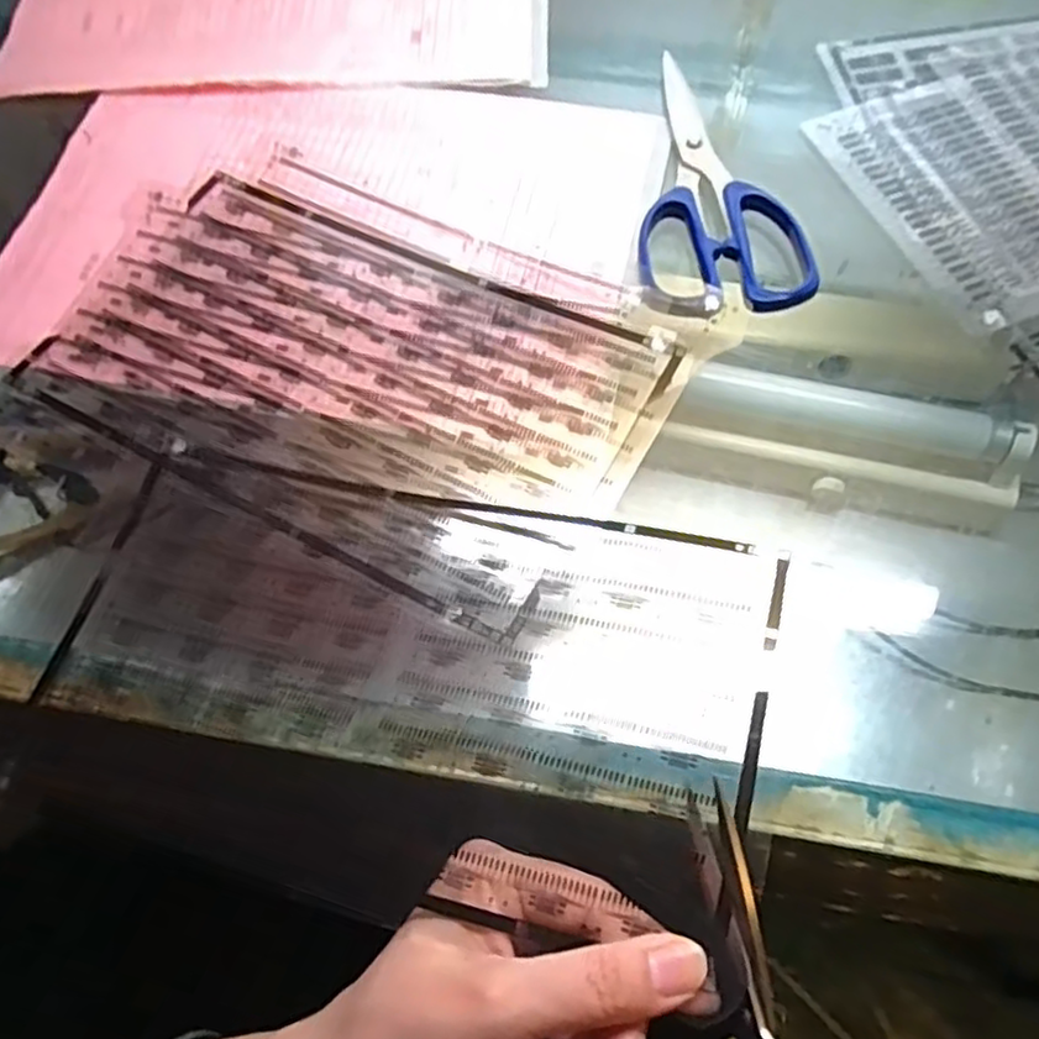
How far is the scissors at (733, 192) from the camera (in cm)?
37.9
